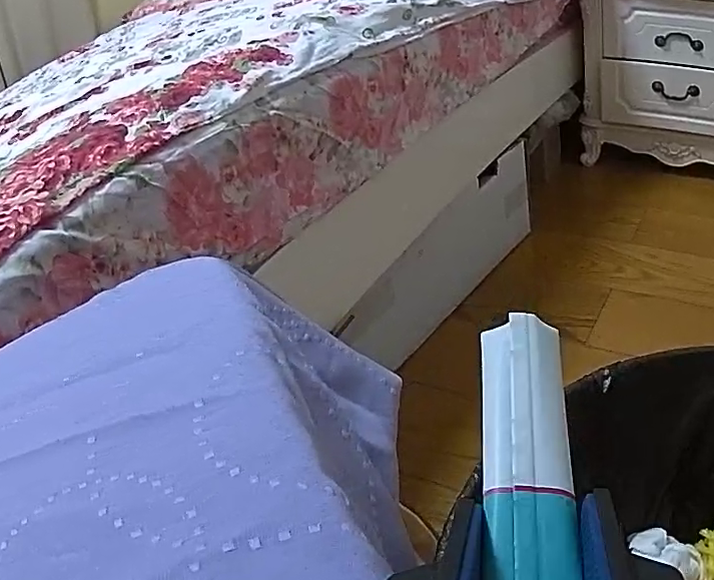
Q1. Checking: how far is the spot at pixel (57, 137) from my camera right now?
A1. Approx. 654 mm

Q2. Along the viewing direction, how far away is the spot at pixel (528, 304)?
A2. Approx. 1210 mm

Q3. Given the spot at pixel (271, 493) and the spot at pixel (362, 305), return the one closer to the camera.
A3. The spot at pixel (271, 493)

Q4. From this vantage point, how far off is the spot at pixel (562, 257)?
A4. Approx. 1310 mm

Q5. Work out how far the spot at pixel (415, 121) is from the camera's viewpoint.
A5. Approx. 950 mm

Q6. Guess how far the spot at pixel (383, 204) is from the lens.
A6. Approx. 943 mm

